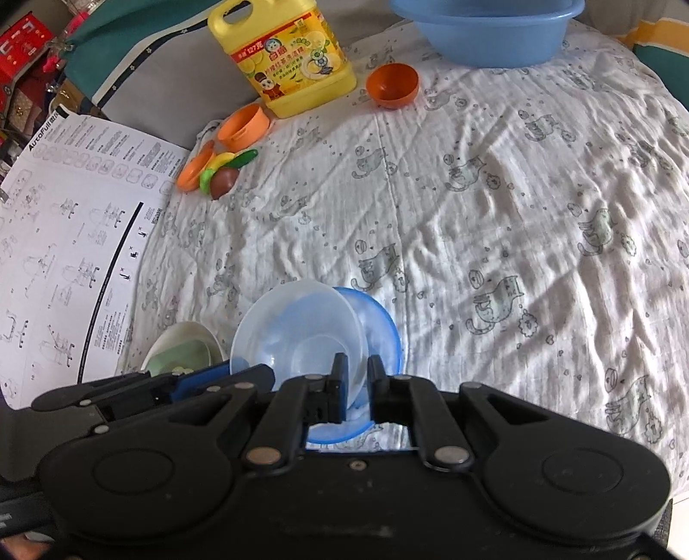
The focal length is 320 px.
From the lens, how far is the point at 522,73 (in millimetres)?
299

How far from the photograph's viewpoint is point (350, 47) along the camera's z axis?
0.45m

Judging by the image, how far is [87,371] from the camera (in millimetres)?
395

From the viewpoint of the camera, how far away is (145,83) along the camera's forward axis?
0.51m

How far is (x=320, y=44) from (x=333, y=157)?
0.18m

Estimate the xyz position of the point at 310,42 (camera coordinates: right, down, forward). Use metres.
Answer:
(-0.064, -0.336, 0.349)

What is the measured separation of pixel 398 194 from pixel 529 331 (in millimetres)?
175

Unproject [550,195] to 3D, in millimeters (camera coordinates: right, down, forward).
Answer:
(163, -75, 228)

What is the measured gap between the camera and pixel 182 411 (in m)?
0.07

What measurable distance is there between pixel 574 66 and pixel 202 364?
0.57 m

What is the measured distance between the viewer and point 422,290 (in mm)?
244

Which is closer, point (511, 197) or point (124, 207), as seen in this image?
point (511, 197)

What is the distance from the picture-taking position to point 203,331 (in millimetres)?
305

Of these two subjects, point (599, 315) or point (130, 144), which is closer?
point (599, 315)

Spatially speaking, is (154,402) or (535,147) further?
(535,147)

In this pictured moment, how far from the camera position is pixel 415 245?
263 millimetres

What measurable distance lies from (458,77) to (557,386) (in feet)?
1.23

